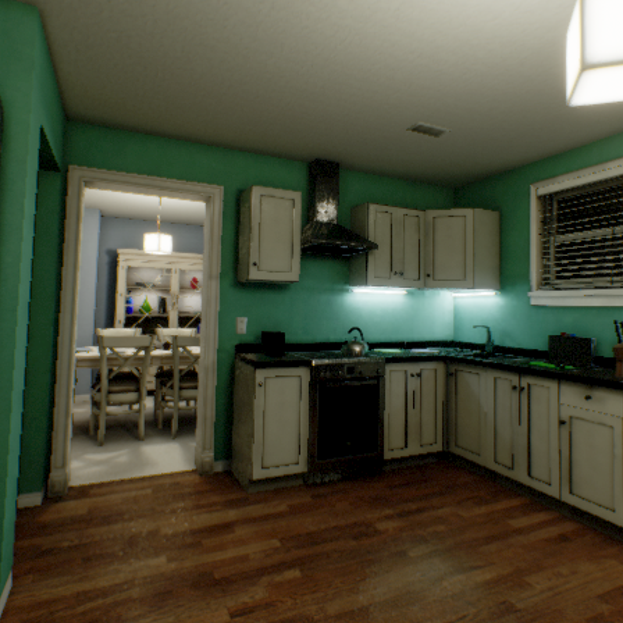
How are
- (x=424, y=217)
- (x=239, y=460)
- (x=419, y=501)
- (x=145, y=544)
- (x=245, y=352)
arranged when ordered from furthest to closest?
(x=424, y=217)
(x=245, y=352)
(x=239, y=460)
(x=419, y=501)
(x=145, y=544)

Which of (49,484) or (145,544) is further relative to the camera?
(49,484)

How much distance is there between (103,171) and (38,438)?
1.80m

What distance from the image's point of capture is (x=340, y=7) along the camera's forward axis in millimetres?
1759

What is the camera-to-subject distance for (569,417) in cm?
268

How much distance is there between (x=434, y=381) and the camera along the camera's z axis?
3.65 m

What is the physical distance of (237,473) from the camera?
3.41m

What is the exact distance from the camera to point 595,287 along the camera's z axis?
310 cm

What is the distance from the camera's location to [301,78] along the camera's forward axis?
235 cm

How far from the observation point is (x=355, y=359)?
10.8ft

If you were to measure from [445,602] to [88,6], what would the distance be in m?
2.96

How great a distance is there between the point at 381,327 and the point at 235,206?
1682 mm

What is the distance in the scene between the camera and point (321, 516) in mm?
2783

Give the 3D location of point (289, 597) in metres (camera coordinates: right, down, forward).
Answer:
(-0.09, 1.23, 2.04)

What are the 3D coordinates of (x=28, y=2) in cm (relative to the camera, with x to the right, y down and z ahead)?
(-117, -129, 184)

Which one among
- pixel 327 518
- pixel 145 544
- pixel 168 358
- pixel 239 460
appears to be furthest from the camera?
pixel 168 358

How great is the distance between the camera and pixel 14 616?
1942 mm

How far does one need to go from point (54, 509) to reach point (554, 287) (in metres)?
3.75

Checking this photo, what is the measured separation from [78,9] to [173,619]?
2.55 meters

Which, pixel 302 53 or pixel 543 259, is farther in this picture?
pixel 543 259

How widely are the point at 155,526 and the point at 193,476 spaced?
0.76 meters

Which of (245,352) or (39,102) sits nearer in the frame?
(39,102)

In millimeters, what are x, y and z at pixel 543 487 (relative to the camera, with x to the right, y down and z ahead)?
(1487, 1115, 2846)
